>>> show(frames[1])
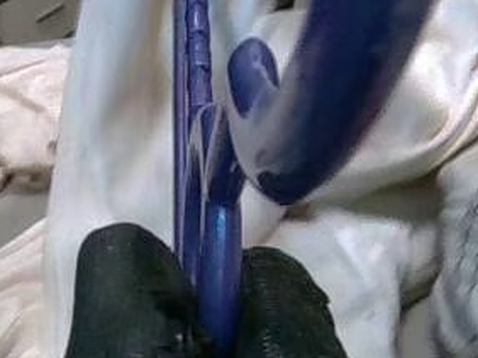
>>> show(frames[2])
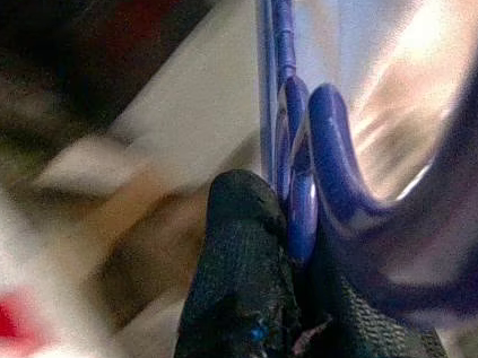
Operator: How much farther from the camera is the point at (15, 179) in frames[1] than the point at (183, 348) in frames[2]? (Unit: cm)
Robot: 47.1 cm
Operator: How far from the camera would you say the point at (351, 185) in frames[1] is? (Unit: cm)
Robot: 26.6 cm
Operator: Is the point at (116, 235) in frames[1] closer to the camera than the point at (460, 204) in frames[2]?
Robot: no
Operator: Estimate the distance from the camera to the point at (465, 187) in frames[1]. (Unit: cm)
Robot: 23.7 cm
